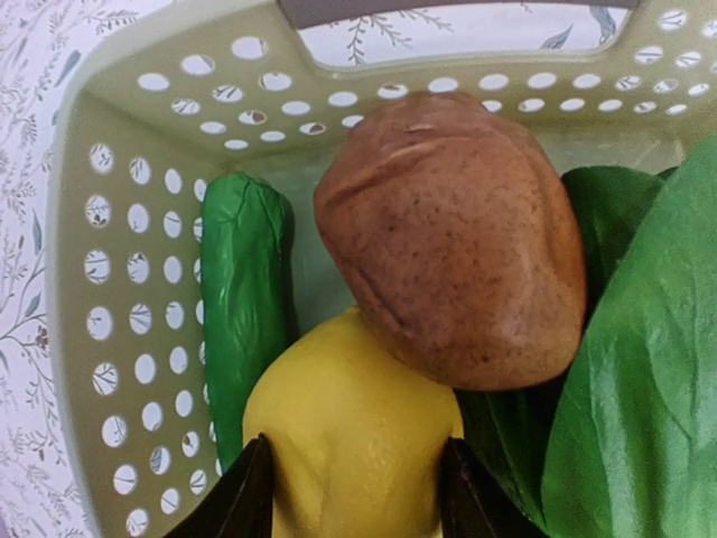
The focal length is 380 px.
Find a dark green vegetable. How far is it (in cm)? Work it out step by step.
Pixel: (244, 260)
Endpoints: (205, 322), (287, 319)
Apparent size = sqrt((287 - 205)^2 + (322 - 319)^2) = 82 px
Actual size: about 2.8 cm
Distance = focal length * actual size / apparent size = 380 * 2.8 / 82 = 13.0 cm
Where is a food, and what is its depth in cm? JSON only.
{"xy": [356, 426], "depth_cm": 7.4}
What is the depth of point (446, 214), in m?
0.069
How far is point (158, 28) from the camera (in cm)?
6.7
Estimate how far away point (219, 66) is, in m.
0.081
